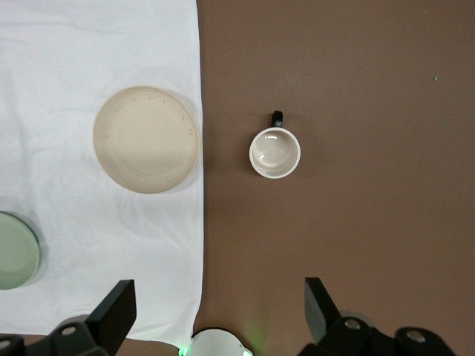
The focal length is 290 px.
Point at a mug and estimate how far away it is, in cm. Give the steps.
Pixel: (274, 151)
Opposite edges: (259, 173), (290, 132)
Apparent size = √((290 - 259)² + (173 - 132)²) = 51 px
Actual size ≈ 10.7 cm
Depth = focal length × actual size / apparent size = 290 × 10.7 / 51 = 60.8 cm
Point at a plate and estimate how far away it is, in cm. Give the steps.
Pixel: (145, 130)
Opposite edges: (146, 86), (146, 193)
Apparent size = 193 - 86 = 107 px
Actual size ≈ 22.6 cm
Depth = focal length × actual size / apparent size = 290 × 22.6 / 107 = 61.3 cm
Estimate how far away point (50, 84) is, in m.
0.602
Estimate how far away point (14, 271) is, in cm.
69.8
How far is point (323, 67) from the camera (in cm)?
58.0
